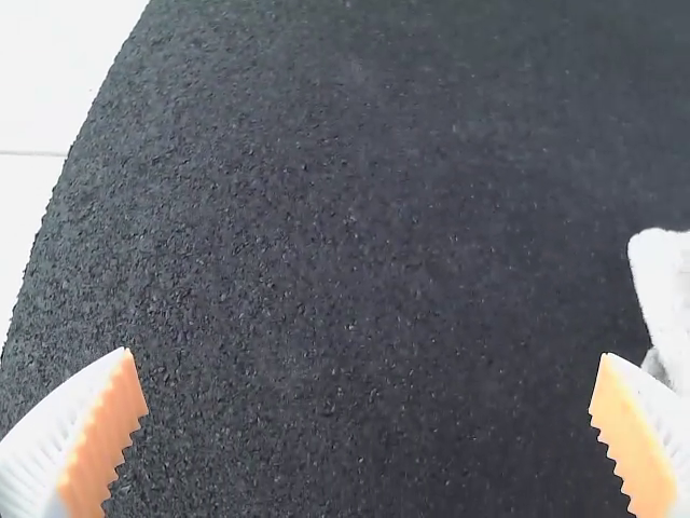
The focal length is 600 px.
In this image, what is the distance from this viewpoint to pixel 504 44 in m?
0.28

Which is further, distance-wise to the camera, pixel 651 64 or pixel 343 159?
pixel 651 64

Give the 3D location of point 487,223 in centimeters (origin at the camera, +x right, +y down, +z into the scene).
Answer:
(4.5, -1.8, 22.6)

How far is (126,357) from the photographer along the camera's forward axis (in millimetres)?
118

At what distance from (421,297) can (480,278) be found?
0.93 inches

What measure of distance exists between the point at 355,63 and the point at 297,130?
1.91 inches

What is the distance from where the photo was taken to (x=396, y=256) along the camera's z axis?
0.22 metres

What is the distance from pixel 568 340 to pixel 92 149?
211 millimetres

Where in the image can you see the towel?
[671, 301]

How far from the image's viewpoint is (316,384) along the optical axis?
195mm

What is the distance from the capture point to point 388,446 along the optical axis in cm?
18.7

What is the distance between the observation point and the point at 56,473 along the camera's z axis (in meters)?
0.08

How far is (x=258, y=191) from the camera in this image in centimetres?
22.5

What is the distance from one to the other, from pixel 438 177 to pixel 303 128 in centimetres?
5.9

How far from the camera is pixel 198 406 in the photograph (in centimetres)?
18.8

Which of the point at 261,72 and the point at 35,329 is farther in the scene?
the point at 261,72

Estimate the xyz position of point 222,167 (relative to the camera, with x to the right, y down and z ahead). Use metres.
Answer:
(-0.060, -0.041, 0.229)

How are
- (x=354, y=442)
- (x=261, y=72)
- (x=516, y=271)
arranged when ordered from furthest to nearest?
1. (x=261, y=72)
2. (x=516, y=271)
3. (x=354, y=442)
